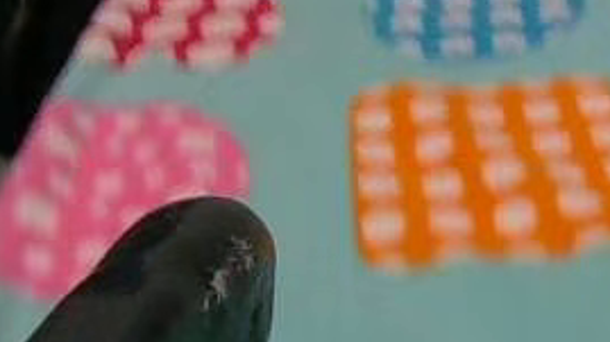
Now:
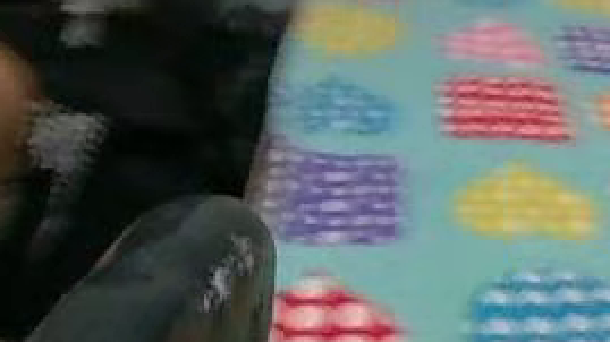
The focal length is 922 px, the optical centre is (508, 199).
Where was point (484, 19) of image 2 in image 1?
out of view
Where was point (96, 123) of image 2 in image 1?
out of view
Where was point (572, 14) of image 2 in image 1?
out of view
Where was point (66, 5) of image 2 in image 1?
out of view
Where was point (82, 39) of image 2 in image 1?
out of view
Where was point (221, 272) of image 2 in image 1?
on the gripper
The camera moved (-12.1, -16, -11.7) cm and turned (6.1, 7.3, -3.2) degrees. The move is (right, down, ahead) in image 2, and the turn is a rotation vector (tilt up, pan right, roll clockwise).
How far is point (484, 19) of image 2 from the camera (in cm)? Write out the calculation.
Same point in image 1: out of view, so can't triangulate
Estimated depth ≈ 115.9 cm
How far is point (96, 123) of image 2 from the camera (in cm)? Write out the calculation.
Same point in image 1: out of view, so can't triangulate
Estimated depth ≈ 107.7 cm
